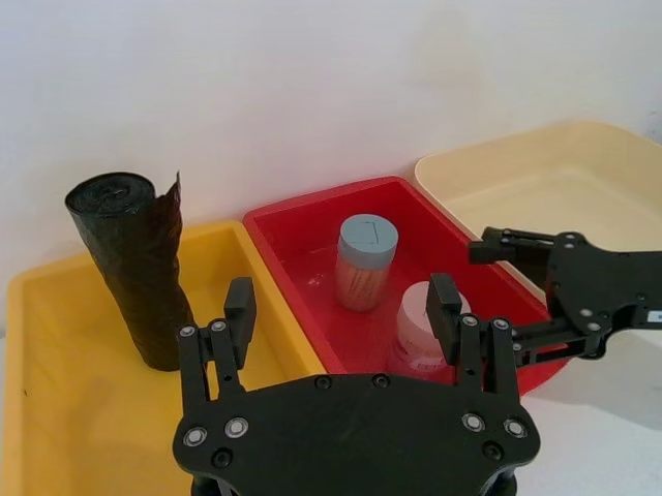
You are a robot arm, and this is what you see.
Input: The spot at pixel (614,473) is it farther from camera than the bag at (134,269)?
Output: yes
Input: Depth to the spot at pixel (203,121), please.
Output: 32.2cm from the camera.
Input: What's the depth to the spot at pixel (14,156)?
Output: Maybe 27.7cm.
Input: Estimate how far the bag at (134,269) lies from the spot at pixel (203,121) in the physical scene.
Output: 13.7cm or so.
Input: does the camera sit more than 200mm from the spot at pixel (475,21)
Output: yes
